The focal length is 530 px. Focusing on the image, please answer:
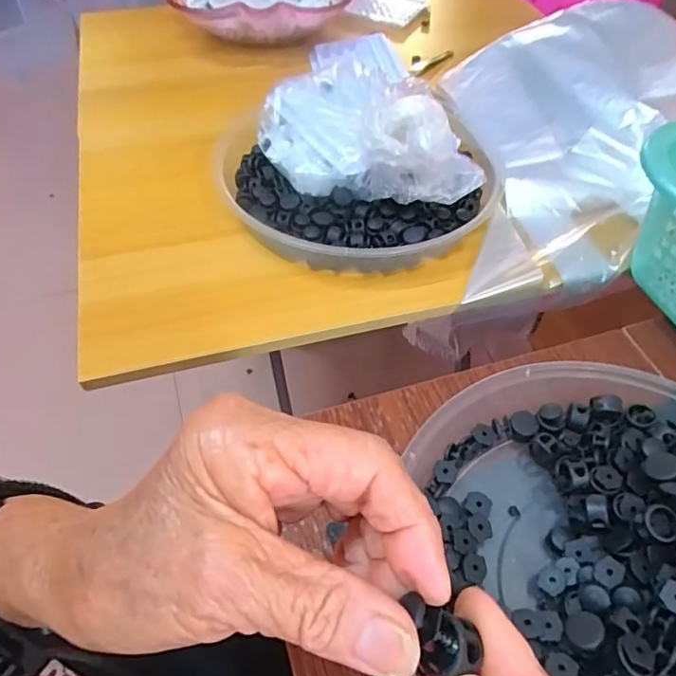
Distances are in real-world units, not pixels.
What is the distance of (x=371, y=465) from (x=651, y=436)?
0.707 ft

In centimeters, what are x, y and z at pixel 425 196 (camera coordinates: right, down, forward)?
(6.8, -10.9, 41.2)

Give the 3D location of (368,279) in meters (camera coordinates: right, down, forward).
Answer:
(0.023, -0.045, 0.407)

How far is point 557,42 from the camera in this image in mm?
536

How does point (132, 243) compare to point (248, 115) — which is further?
point (248, 115)

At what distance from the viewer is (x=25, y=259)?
53.29 inches

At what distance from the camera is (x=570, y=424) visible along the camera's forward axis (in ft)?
1.01

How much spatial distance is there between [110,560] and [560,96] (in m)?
0.54

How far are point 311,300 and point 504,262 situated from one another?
15.4 centimetres

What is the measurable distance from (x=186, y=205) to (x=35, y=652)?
34.8 centimetres

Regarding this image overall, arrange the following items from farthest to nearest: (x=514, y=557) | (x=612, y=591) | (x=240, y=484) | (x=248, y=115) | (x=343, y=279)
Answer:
(x=248, y=115), (x=343, y=279), (x=514, y=557), (x=612, y=591), (x=240, y=484)

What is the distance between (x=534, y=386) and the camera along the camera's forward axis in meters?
0.31

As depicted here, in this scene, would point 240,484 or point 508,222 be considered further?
point 508,222

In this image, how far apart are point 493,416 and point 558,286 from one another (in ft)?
0.52

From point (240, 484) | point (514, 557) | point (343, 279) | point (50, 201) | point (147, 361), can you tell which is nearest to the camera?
point (240, 484)

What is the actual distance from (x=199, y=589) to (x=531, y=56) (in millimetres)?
581

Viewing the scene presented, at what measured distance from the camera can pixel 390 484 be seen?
143 mm

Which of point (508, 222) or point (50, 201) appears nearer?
point (508, 222)

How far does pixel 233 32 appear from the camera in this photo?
62.1 centimetres

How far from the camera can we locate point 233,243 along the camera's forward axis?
43.0 centimetres

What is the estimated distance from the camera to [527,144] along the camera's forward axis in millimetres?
488

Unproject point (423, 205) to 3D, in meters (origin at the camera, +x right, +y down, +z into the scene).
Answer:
(0.068, -0.105, 0.425)

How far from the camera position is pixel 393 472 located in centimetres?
14.4
